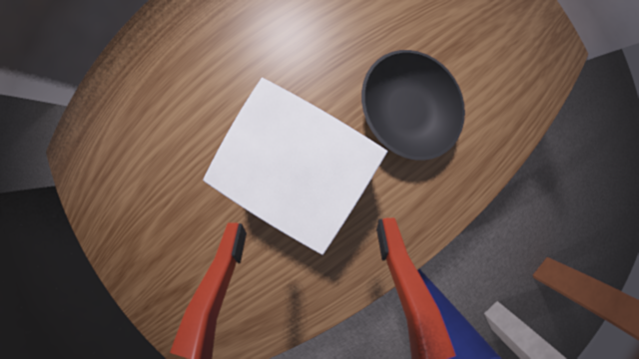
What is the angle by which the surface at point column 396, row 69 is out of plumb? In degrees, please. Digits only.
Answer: 43
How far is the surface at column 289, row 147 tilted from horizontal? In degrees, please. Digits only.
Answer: 0
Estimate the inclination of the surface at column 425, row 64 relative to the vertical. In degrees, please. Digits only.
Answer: 28
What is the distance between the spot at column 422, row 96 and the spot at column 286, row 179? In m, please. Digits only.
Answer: 0.17
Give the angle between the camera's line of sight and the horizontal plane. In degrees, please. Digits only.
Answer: 86
